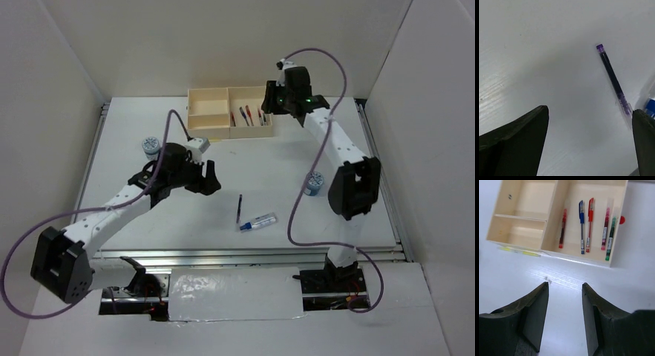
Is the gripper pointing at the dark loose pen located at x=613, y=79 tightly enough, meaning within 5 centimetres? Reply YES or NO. NO
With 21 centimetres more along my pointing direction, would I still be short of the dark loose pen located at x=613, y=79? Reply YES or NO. NO
